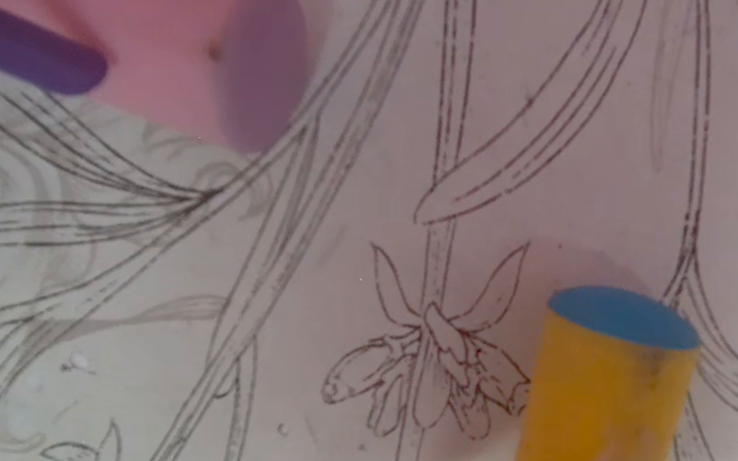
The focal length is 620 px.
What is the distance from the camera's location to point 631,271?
0.10 m

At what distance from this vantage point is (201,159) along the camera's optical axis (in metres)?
0.12

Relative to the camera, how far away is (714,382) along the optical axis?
0.335 ft

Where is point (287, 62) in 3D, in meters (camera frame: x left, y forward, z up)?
(0.011, 0.107, 0.024)

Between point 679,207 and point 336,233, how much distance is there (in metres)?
0.06

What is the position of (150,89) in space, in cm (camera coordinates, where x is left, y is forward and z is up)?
(2.9, 10.0, 1.7)

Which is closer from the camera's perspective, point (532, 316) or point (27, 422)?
point (532, 316)

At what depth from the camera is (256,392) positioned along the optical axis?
0.414 feet

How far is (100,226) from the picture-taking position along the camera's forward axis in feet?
0.43

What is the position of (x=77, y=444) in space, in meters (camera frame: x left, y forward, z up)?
(0.056, 0.137, -0.041)

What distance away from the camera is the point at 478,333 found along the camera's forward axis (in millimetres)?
114

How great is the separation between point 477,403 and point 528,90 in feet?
0.18

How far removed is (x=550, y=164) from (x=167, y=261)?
2.88 inches

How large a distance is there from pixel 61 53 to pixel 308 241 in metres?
0.04

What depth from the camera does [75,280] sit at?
0.13 meters

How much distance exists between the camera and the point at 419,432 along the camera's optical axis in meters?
0.12

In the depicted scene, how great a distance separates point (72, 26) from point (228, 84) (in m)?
0.02

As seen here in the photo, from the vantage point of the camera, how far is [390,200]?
0.382ft

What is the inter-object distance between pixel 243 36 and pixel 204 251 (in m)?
0.04

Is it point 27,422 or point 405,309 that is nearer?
point 405,309

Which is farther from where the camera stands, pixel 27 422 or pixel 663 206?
pixel 27 422
